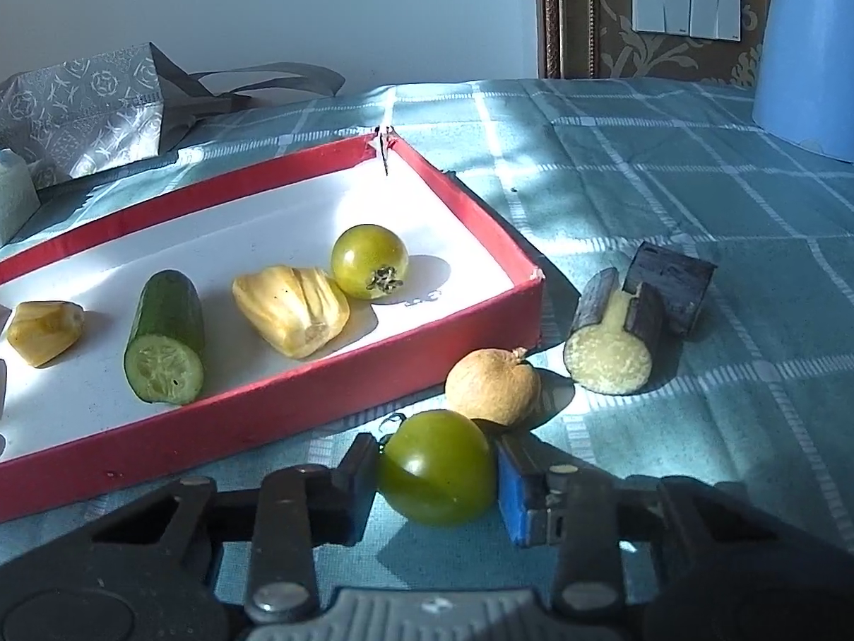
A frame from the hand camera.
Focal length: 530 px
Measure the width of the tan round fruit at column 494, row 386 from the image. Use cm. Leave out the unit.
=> 3.1
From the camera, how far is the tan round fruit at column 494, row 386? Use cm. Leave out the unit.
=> 16.8
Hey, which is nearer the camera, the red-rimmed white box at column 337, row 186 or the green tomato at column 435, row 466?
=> green tomato
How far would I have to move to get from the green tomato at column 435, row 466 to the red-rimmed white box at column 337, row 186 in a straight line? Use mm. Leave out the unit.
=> 237
